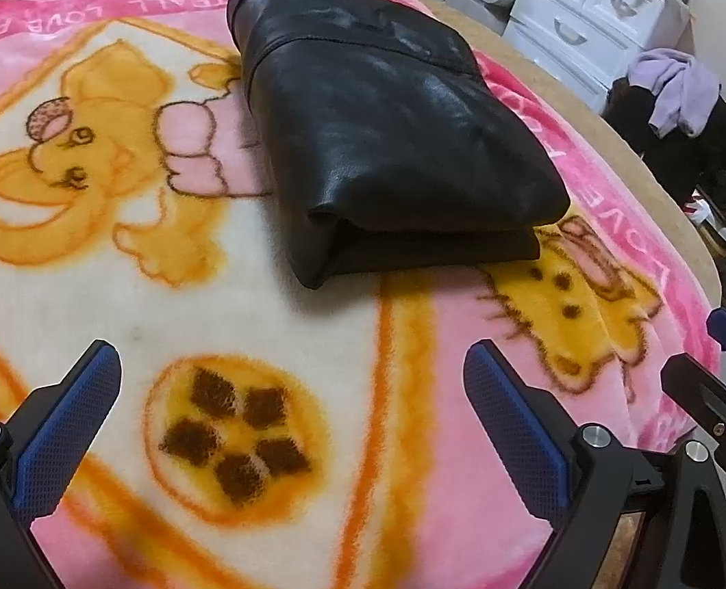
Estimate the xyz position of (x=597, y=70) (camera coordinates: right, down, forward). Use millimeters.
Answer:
(812, -680, 1090)

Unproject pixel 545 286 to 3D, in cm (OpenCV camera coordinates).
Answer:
(14.4, -0.2, 31.1)

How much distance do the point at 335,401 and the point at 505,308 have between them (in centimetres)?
14.4

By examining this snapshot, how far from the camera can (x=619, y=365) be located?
0.27 metres

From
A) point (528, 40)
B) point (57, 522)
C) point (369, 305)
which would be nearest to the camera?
point (57, 522)

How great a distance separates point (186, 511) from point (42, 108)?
0.35 m

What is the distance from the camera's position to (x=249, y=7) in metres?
0.31

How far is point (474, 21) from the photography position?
0.76 meters

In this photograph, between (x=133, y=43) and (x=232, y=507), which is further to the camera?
(x=133, y=43)

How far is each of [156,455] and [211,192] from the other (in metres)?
0.18

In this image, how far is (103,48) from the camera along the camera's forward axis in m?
0.34

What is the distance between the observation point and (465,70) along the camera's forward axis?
0.32 metres

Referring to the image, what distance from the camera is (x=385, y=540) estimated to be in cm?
17.8

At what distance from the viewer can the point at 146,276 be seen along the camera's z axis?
8.66 inches

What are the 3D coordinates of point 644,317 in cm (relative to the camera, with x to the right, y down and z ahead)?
(24.7, 3.0, 30.8)

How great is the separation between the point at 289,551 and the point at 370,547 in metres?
0.04

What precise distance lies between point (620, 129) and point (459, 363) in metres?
1.14

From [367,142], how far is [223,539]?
0.21m

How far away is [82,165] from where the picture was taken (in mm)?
249

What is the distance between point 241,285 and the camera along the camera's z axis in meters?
0.24

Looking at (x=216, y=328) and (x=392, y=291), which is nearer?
(x=216, y=328)

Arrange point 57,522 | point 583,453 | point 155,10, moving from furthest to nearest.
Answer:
point 155,10, point 57,522, point 583,453

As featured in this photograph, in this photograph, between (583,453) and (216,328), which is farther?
(216,328)
